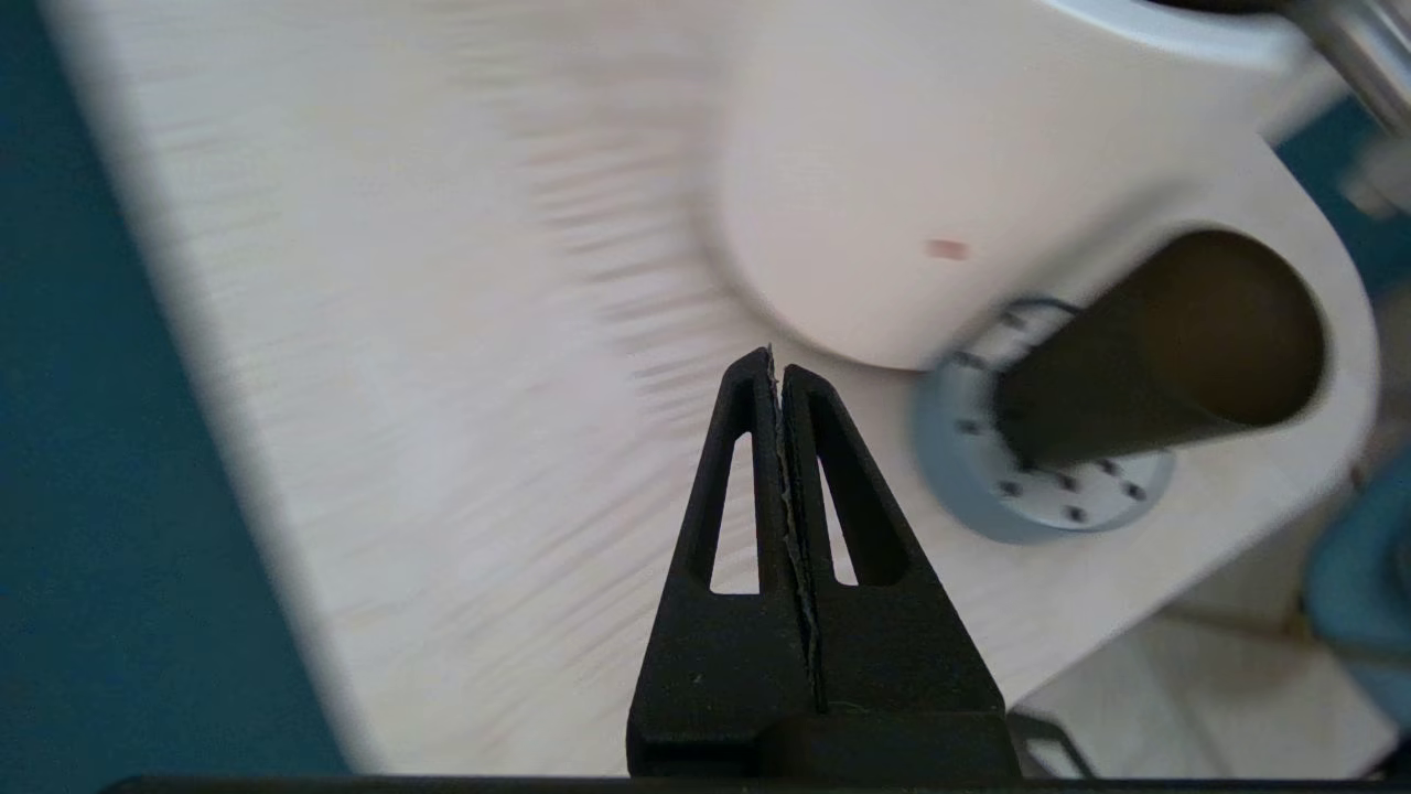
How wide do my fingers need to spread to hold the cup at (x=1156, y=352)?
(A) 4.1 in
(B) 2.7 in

B

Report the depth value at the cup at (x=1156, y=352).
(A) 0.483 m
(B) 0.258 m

B

